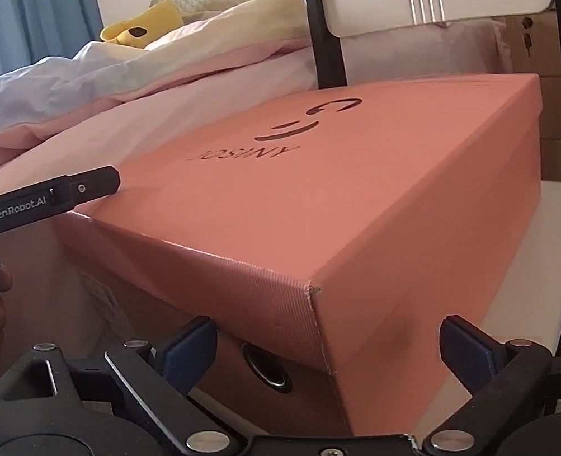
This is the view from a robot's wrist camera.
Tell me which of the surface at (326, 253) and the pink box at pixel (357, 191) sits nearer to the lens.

the surface at (326, 253)

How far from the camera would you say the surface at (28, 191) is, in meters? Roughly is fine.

0.20 m

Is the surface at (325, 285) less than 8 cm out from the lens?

no

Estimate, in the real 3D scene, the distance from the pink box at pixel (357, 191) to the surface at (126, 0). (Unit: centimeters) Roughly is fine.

279 cm

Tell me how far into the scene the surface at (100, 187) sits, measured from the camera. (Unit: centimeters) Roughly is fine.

24 cm

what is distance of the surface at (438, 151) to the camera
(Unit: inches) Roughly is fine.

6 in

